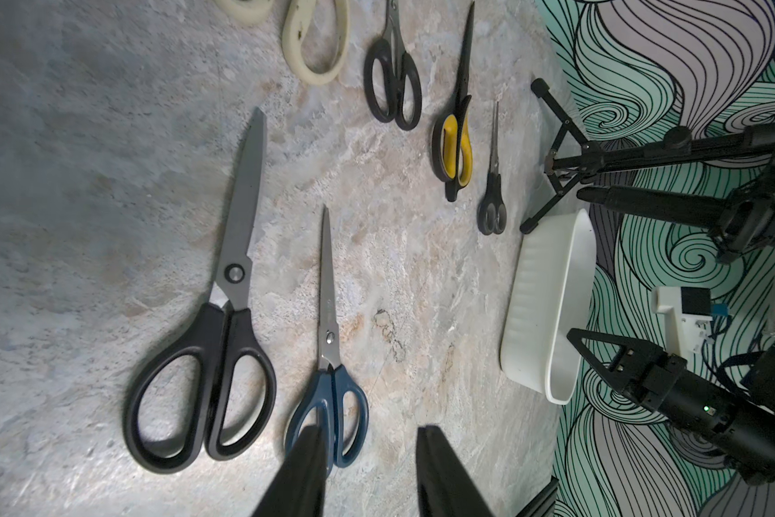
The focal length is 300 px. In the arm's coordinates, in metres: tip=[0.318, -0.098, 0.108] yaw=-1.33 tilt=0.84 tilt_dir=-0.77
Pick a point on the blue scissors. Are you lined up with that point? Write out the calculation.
Blue scissors: pixel (330, 383)
Going straight down, the gripper lands at: (251, 362)
Error right in the picture ≈ 0.053 m
Error up in the picture ≈ -0.028 m
Picture right, in the arm's axes = (cos(yaw), sin(yaw)) = (cos(-1.33), sin(-1.33)) = (0.238, -0.971)
Picture up, in the arm's axes = (-sin(yaw), cos(yaw)) = (0.971, 0.238)
Move = error right × picture right + error up × picture up = 0.053 × (0.238, -0.971) + (-0.028) × (0.971, 0.238) = (-0.015, -0.058) m
Target = tip + move = (0.318, -0.098) + (-0.015, -0.058) = (0.303, -0.156) m
Length of the move = √((-0.015)² + (-0.058)²) = 0.060 m
Lined up (within 0.02 m)? 0.060 ≥ 0.02, so no
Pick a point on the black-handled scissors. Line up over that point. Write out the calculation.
Black-handled scissors: pixel (217, 340)
Going straight down, the gripper lands at: (251, 362)
Error right in the picture ≈ -0.018 m
Error up in the picture ≈ 0.015 m
Picture right, in the arm's axes = (cos(yaw), sin(yaw)) = (cos(-1.33), sin(-1.33)) = (0.238, -0.971)
Picture up, in the arm's axes = (-sin(yaw), cos(yaw)) = (0.971, 0.238)
Move = error right × picture right + error up × picture up = -0.018 × (0.238, -0.971) + 0.015 × (0.971, 0.238) = (0.010, 0.021) m
Target = tip + move = (0.318, -0.098) + (0.010, 0.021) = (0.328, -0.077) m
Length of the move = √(0.010² + 0.021²) = 0.023 m
Lined up to begin with (within 0.02 m)? 0.023 ≥ 0.02, so no
